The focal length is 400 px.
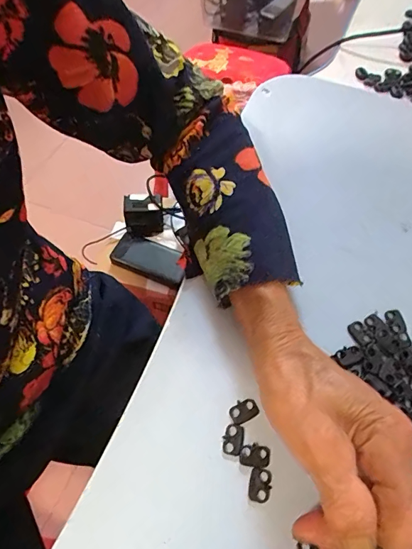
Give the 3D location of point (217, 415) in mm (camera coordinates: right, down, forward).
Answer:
(7, 93, 264)

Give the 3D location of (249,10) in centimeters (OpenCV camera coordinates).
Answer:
(12.9, -78.0, 117.7)

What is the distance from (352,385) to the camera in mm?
210

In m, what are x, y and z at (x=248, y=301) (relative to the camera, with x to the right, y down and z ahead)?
(0.027, 0.017, 0.258)

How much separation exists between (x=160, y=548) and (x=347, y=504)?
0.114 metres

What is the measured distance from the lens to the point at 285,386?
212mm

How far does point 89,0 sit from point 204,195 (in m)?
0.135

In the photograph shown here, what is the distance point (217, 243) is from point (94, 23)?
0.153 meters

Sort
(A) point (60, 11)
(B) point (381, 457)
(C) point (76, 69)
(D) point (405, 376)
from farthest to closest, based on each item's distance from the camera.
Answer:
1. (D) point (405, 376)
2. (C) point (76, 69)
3. (A) point (60, 11)
4. (B) point (381, 457)

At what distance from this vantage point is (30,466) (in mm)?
434

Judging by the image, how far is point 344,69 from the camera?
1.904 ft

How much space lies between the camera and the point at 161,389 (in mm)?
274

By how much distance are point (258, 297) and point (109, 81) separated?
0.167 metres

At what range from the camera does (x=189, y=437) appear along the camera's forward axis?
25.7 centimetres

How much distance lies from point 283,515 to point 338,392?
88mm

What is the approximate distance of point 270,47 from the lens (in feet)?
4.024

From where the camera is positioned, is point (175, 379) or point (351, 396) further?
point (175, 379)

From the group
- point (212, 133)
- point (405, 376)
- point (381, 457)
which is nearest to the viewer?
point (381, 457)

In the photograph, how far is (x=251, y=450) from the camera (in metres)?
0.252

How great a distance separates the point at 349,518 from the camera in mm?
177

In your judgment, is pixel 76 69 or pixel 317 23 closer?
pixel 76 69
